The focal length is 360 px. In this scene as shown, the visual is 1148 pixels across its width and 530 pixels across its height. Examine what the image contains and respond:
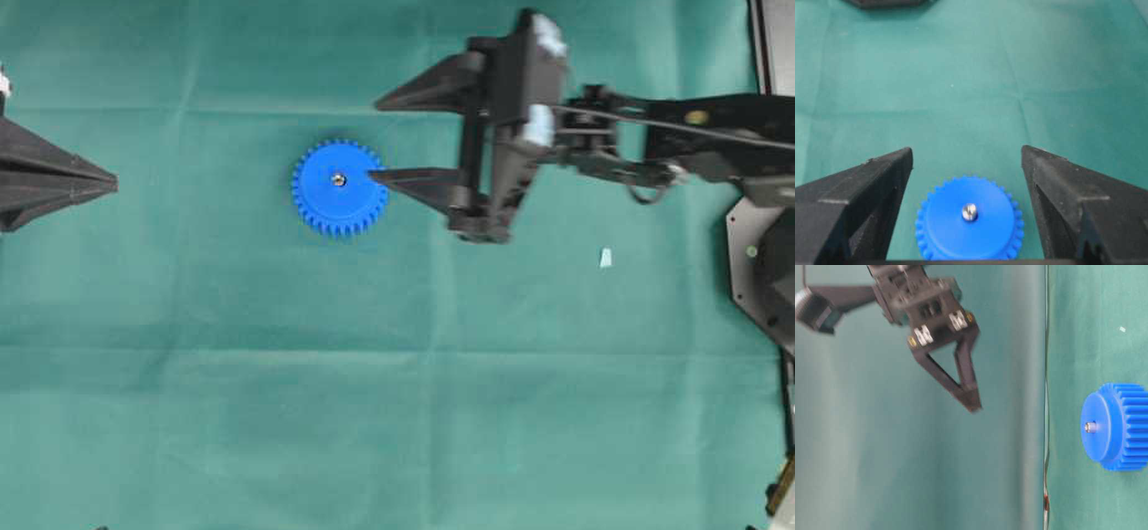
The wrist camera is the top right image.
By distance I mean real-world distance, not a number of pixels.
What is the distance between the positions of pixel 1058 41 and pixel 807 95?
0.315 meters

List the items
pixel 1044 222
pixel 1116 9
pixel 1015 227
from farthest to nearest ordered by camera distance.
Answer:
pixel 1116 9 → pixel 1015 227 → pixel 1044 222

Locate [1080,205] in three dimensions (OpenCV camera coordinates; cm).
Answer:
(2.7, 1.6, 8.6)

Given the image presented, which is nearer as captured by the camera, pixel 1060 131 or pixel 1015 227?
pixel 1015 227

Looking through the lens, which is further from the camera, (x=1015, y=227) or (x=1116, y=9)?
(x=1116, y=9)

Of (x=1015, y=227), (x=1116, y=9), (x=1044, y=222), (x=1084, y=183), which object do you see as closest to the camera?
(x=1084, y=183)

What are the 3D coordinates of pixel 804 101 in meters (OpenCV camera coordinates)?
(-0.187, -0.041, 0.405)

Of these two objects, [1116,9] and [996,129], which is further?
[1116,9]

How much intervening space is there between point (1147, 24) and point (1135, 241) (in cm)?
49.8

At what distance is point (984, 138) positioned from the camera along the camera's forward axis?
0.382 metres

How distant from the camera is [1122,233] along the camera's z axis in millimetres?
74

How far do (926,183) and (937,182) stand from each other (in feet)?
0.036

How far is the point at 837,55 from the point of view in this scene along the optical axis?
44.5 centimetres

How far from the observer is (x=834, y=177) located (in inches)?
3.96

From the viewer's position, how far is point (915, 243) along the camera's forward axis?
12.54 inches

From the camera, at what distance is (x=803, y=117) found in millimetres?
393

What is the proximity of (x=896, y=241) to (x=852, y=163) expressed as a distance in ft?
0.315

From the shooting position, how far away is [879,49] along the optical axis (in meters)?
0.452

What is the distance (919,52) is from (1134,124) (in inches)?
10.50

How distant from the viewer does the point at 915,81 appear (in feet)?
1.389

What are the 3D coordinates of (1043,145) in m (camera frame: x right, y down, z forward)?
(0.079, 0.008, 0.379)

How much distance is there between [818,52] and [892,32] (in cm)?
9.5

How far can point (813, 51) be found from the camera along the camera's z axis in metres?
0.448
